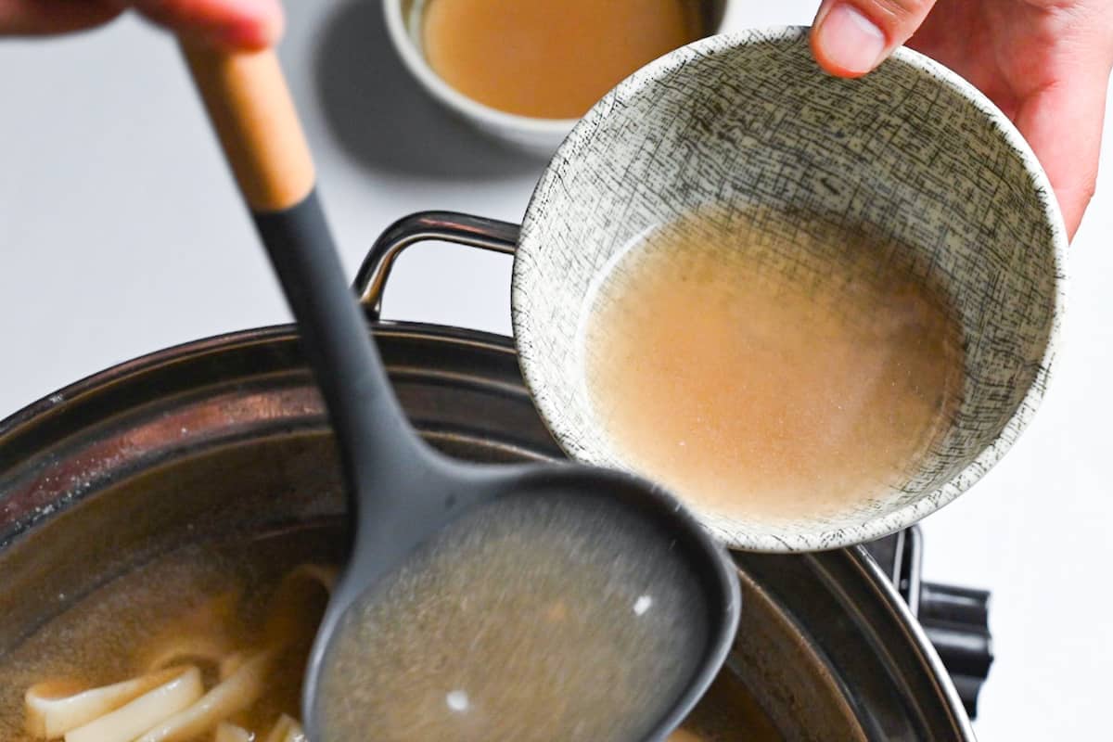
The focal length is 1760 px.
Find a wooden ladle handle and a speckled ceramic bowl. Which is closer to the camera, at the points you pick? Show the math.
Wooden ladle handle: at (254, 124), depth ≈ 34.3 cm
Speckled ceramic bowl: at (829, 172), depth ≈ 48.1 cm
Depths: 34.3 < 48.1
Closer: wooden ladle handle
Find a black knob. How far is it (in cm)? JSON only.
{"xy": [959, 635], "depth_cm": 51.0}
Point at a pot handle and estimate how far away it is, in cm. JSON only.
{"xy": [421, 234], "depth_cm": 48.3}
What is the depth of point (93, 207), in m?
0.614
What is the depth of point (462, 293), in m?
0.599
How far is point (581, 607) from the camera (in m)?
0.433
